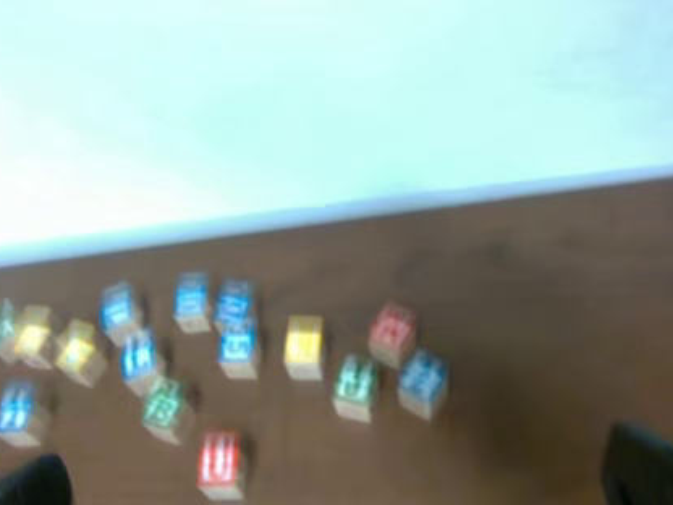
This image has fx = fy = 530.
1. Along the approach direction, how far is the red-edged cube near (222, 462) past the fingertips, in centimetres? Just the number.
23.9
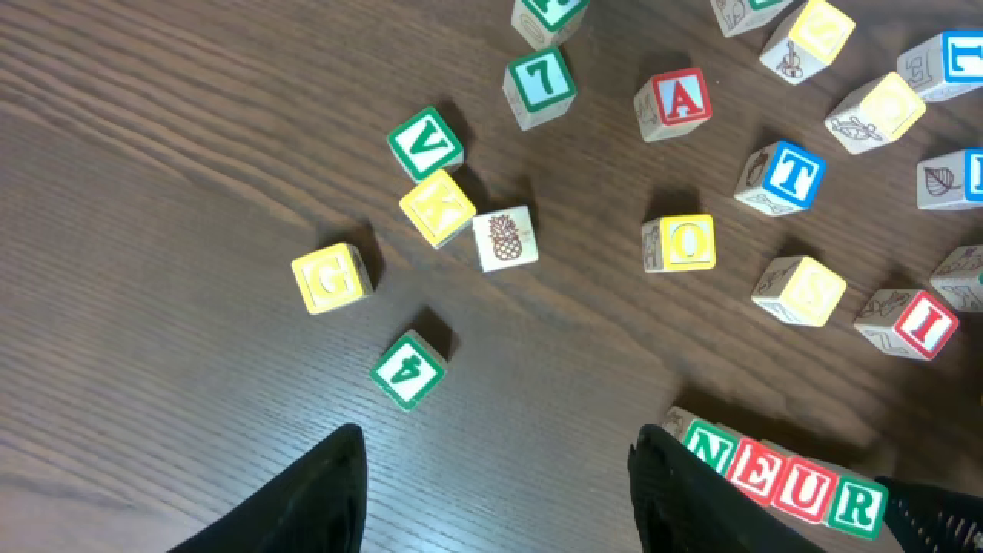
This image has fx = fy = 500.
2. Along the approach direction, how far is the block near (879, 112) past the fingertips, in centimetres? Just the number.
22.1
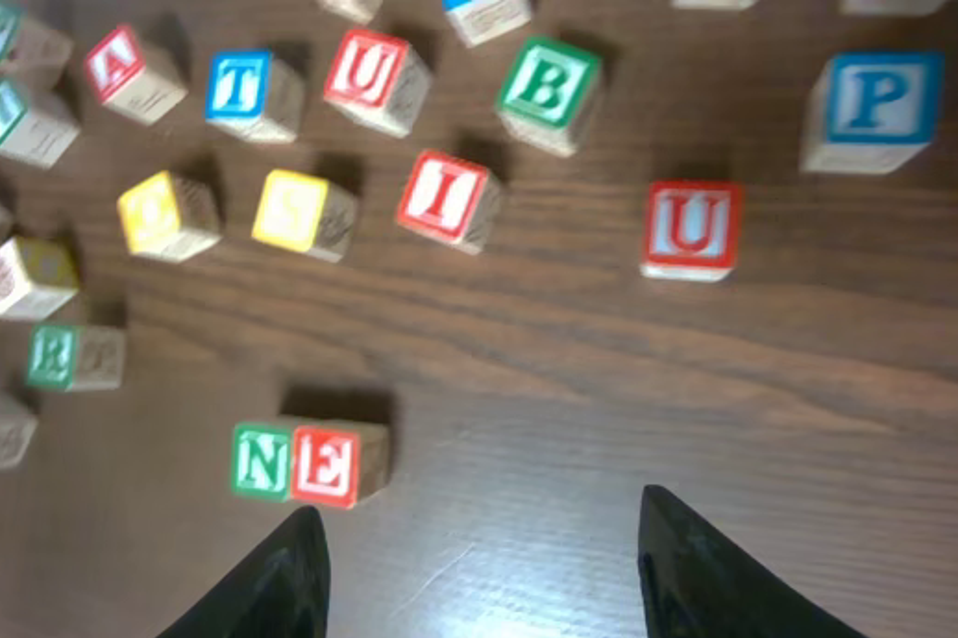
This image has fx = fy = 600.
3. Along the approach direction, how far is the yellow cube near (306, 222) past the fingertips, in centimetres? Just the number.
17.8
